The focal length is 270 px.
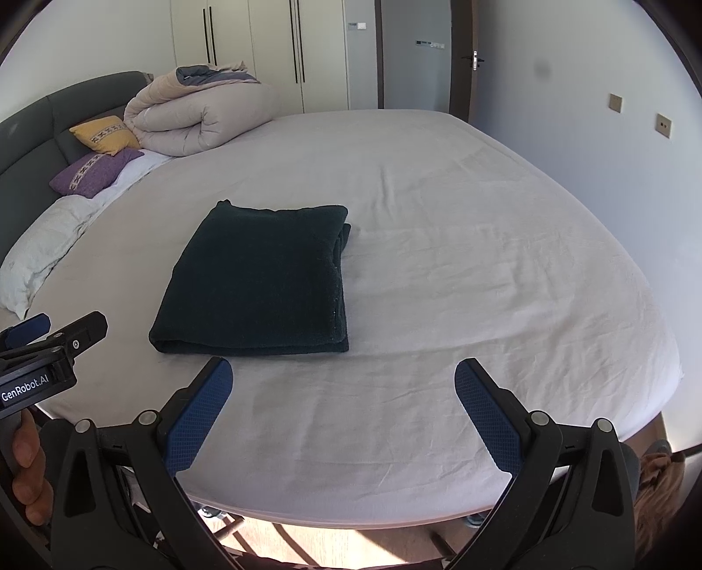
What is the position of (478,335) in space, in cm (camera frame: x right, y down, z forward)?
(13.5, 4.6, 23.8)

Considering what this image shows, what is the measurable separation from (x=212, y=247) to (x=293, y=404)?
25.4 cm

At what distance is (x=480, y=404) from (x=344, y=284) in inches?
8.93

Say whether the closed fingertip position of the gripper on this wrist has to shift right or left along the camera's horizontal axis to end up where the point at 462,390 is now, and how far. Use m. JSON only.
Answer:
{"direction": "right", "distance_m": 0.053}

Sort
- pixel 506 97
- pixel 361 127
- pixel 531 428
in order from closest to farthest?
1. pixel 531 428
2. pixel 361 127
3. pixel 506 97

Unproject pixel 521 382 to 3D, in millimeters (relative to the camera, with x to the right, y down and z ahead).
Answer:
(163, 85, 193)

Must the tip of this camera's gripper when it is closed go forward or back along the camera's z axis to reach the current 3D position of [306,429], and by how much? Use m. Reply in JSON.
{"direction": "forward", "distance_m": 0.061}

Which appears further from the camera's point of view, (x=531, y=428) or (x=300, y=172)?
(x=300, y=172)

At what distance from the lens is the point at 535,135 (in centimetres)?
116.2

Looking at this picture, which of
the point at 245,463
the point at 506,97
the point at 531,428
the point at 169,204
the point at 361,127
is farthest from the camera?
the point at 506,97

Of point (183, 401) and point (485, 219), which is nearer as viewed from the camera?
point (183, 401)

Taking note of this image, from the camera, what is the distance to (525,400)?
18.0 cm

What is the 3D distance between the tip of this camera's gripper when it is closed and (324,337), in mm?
100

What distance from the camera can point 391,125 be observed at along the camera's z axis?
95.4 cm

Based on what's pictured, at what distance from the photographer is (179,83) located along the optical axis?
33.07 inches

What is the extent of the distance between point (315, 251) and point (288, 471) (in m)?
0.23

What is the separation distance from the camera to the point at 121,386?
212 mm

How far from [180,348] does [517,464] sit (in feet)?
0.96

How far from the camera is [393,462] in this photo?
0.17 metres

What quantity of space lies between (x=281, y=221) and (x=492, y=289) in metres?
0.29

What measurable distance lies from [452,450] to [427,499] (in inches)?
1.70

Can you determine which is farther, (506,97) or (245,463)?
(506,97)

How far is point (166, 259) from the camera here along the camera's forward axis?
37.3 cm

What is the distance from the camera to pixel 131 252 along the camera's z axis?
15.97 inches

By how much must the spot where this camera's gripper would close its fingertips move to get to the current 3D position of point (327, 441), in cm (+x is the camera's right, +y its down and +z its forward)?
(-1.0, 7.9, 5.3)

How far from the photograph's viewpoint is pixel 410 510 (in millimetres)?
137

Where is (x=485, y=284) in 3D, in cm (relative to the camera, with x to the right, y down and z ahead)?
(17.0, -0.4, 28.8)
